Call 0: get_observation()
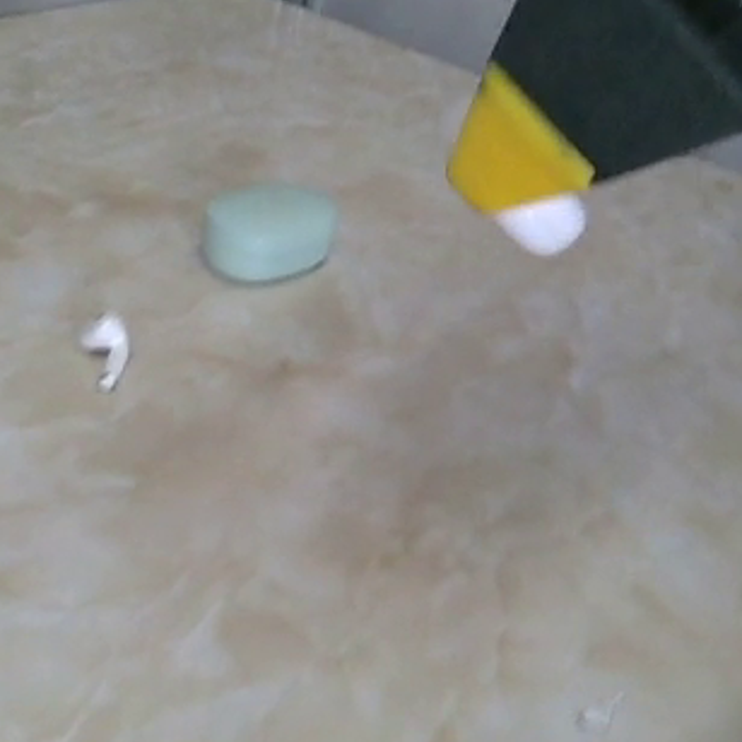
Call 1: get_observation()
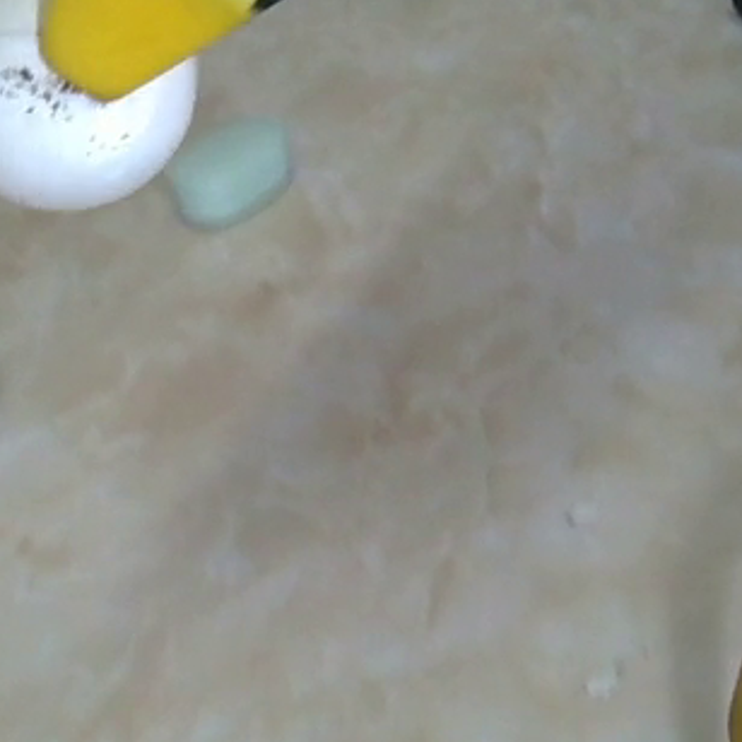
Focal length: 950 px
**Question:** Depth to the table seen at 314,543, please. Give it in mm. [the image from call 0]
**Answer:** 277 mm, roughly.

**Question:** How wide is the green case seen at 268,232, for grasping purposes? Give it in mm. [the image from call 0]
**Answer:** 56 mm wide.

